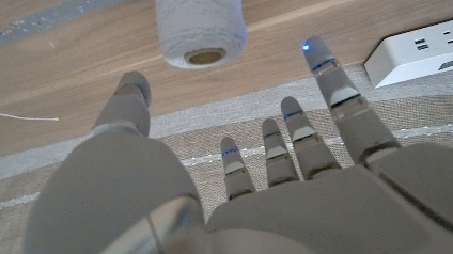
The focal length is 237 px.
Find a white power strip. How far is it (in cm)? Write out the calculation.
Position in the image: (439, 43)
Endpoints: (431, 25), (443, 70)
Size in the image = sqrt((443 - 431)^2 + (70 - 25)^2) = 47 px
Physical size ≈ 6.6 cm
Depth = focal length * physical size / size in the image = 237 * 6.6 / 47 = 33.3 cm
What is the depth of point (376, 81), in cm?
36.0
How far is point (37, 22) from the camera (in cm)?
22.2
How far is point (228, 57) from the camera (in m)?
0.13
